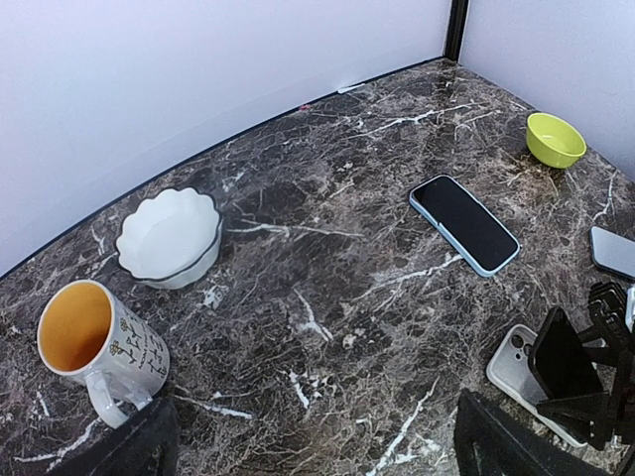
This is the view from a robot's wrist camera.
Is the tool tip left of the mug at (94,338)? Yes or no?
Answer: no
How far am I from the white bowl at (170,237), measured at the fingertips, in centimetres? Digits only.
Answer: 37.3
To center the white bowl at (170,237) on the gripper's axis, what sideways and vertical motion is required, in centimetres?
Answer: left: 18.3, then down: 7.9
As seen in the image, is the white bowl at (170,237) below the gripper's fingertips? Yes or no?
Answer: no
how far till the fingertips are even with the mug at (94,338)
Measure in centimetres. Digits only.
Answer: 15.3
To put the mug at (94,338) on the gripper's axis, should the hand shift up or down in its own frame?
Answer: down
